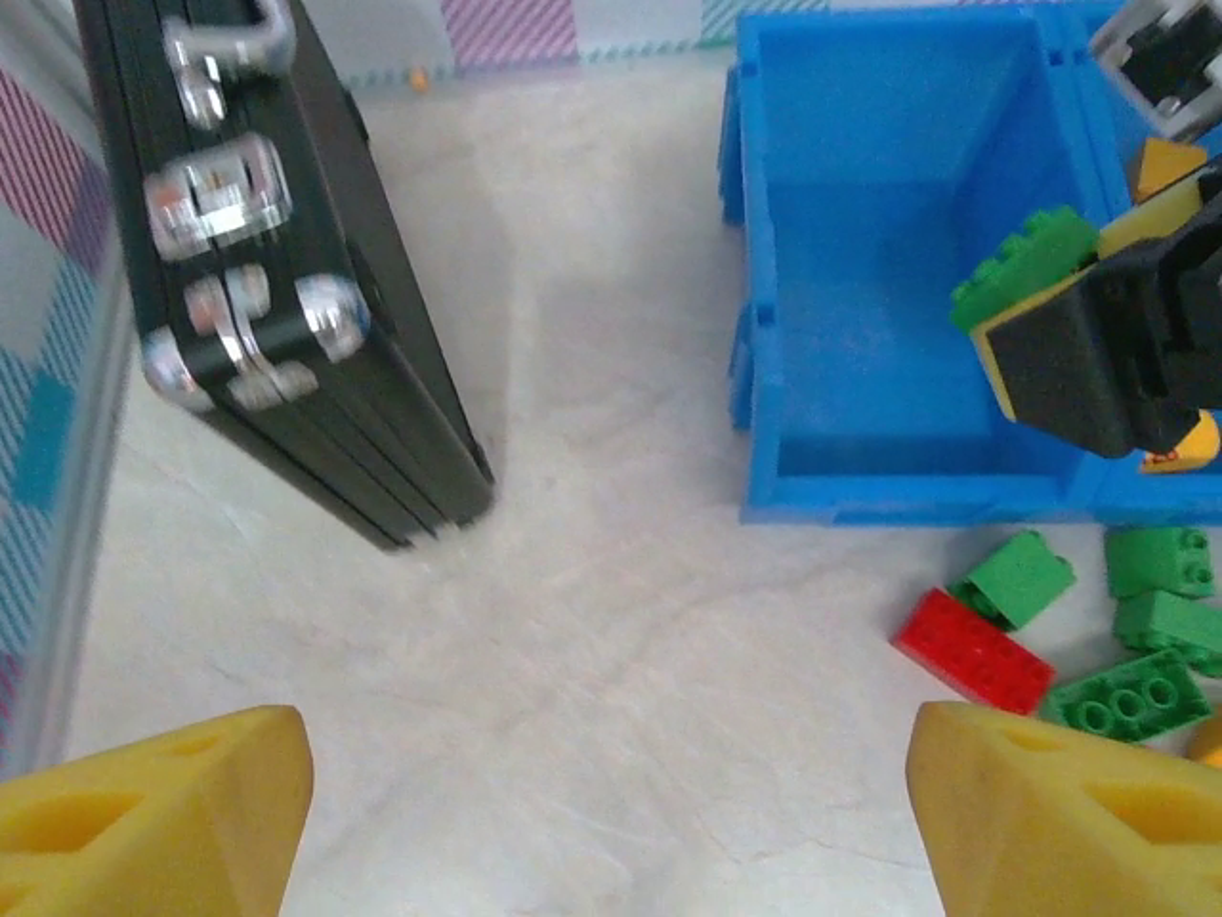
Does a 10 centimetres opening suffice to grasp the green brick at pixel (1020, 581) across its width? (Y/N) Y
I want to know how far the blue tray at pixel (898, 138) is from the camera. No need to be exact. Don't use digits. forty-three centimetres
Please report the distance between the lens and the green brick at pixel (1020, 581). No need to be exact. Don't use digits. thirty-four centimetres
